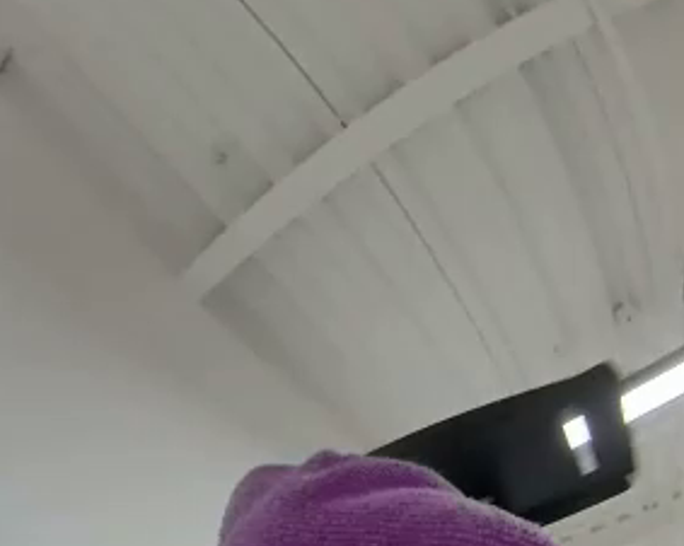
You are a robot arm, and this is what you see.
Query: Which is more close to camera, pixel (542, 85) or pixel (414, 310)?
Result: Closer: pixel (542, 85)
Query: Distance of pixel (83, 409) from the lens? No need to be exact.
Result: Around 0.7 metres.
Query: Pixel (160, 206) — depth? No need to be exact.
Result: 1.3 metres, roughly.
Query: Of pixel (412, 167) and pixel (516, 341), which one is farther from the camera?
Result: Pixel (516, 341) is further.
